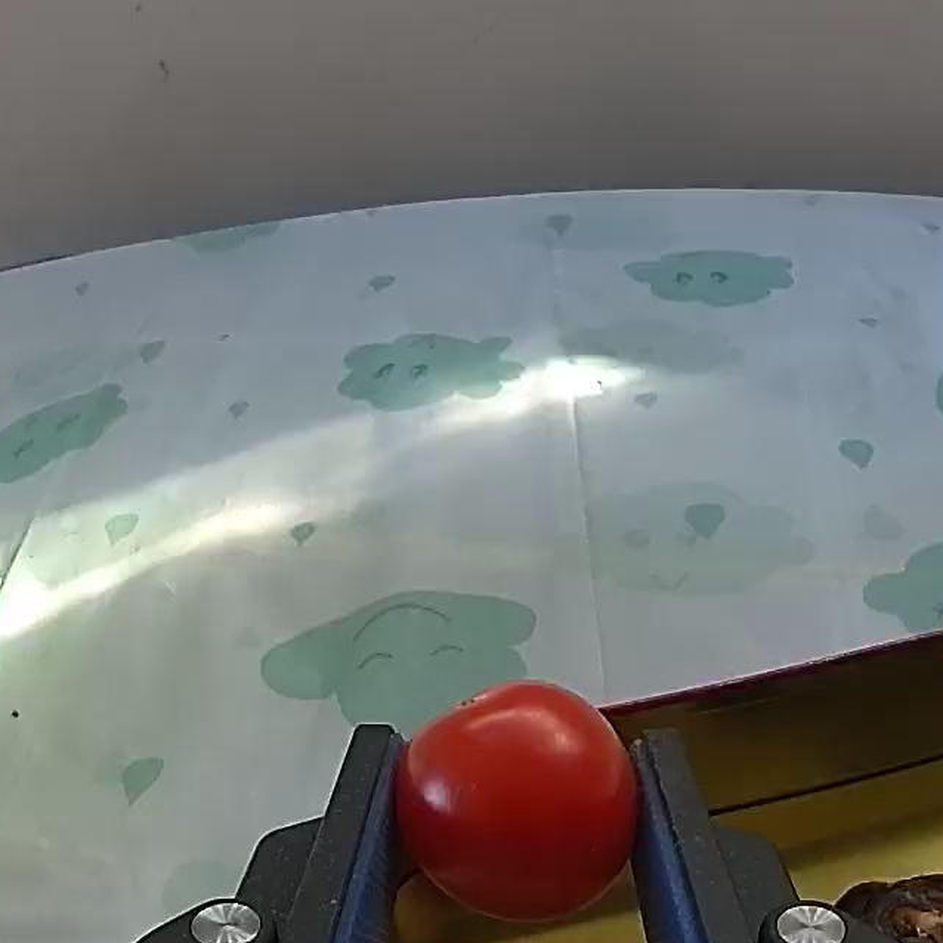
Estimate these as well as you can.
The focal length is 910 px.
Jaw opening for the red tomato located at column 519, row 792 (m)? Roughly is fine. About 0.03m
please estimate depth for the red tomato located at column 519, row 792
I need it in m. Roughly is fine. About 0.10m
